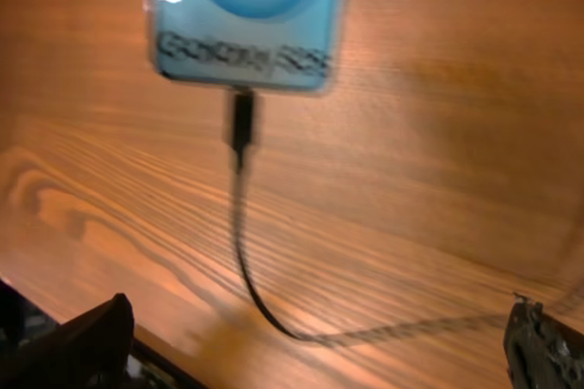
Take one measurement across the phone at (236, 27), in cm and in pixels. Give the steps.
Real span: about 6.9 cm
Opposite edges: (149, 27), (336, 27)
Span in pixels = 336 - 149 = 187 px
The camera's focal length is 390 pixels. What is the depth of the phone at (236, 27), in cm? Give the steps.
Depth = focal length * real span / span in pixels = 390 * 6.9 / 187 = 14.4 cm
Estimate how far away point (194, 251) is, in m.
0.421
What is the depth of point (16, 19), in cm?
60.8
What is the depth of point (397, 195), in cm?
30.4
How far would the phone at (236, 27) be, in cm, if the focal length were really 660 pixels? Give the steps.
Depth = focal length * real span / span in pixels = 660 * 6.9 / 187 = 24.4 cm
